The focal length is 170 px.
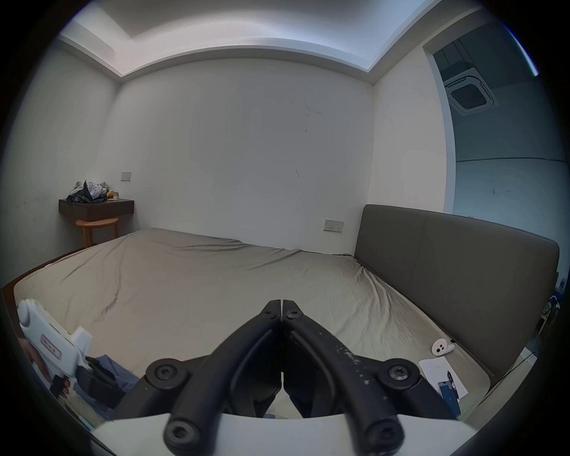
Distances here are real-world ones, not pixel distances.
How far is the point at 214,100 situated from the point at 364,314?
76.00 inches

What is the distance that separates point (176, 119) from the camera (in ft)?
3.839

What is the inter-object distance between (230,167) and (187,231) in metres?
0.695

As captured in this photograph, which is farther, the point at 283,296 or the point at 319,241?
the point at 319,241

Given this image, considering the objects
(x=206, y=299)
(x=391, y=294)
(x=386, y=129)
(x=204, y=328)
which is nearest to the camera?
(x=204, y=328)

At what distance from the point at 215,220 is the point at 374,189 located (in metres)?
1.413

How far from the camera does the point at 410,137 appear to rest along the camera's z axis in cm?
85.9

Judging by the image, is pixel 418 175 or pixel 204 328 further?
pixel 418 175

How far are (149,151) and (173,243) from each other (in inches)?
40.39

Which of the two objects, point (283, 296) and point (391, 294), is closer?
point (283, 296)

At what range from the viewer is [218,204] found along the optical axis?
53.37 inches

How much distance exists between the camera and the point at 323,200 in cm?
141.5

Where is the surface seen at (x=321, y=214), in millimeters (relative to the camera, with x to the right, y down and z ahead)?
(311, -120, 1435)

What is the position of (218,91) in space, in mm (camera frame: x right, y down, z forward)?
(-625, -1291, 1156)

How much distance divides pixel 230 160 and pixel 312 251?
106.3 centimetres

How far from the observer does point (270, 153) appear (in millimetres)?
1314

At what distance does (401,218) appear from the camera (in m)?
0.897

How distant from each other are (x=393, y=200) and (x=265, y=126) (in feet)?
3.900

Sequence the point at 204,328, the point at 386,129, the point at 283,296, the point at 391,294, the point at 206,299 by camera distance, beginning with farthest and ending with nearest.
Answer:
the point at 386,129 > the point at 391,294 > the point at 283,296 > the point at 206,299 > the point at 204,328

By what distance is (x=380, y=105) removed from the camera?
1.171 meters

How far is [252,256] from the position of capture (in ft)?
3.722

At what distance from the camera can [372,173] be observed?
1377mm

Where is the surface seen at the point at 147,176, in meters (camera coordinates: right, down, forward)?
(-1.350, -0.515, 1.242)
